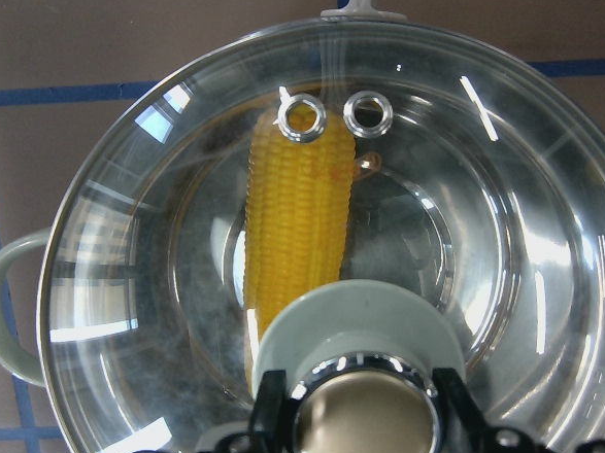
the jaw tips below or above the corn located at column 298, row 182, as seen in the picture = below
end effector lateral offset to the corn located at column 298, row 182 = left: 2 cm
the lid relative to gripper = right: 3 cm, up: 8 cm, forward: 11 cm
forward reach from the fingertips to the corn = 6 cm
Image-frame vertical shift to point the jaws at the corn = up
